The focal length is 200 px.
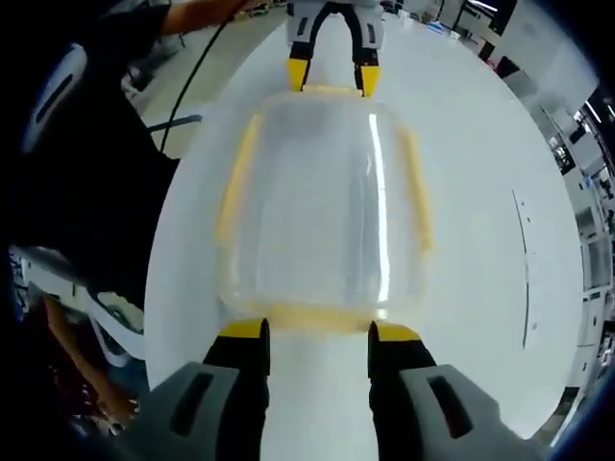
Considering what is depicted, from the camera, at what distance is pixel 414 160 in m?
0.242

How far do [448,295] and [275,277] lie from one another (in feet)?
0.636

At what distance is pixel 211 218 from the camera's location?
207 mm

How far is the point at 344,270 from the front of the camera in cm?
19.0

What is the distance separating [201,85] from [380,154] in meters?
1.674

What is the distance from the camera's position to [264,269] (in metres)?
0.188

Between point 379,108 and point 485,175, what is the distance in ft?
0.719

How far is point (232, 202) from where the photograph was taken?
0.685 feet

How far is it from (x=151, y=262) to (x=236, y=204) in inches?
5.42

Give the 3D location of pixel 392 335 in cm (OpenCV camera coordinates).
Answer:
(3.5, 4.8, 8.3)

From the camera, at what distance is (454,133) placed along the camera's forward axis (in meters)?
0.275

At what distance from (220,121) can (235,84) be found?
0.395 ft

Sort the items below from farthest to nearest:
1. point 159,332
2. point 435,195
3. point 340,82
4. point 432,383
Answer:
point 340,82 → point 435,195 → point 159,332 → point 432,383

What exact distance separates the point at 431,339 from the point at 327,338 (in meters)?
0.119

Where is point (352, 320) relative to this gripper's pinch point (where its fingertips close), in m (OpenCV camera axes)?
(0.020, 0.025, 0.048)

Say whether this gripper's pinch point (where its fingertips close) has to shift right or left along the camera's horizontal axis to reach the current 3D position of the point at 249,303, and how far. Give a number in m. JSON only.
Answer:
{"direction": "left", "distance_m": 0.078}

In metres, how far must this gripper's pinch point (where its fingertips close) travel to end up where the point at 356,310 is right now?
0.059

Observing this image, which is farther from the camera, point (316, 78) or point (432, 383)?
point (316, 78)

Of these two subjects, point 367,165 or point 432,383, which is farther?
point 367,165

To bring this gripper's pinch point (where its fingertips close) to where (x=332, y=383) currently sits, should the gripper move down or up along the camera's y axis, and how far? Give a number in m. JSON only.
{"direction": "down", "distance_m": 0.094}

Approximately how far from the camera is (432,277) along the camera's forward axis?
0.199 m

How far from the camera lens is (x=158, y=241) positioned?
0.194 metres

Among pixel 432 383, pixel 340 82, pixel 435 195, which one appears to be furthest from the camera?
pixel 340 82

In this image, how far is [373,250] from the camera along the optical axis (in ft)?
0.649

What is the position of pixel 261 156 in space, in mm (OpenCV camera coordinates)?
(-69, -95, 226)

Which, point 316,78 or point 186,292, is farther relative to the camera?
point 316,78

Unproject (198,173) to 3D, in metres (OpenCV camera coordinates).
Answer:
(-0.157, -0.080, 0.223)
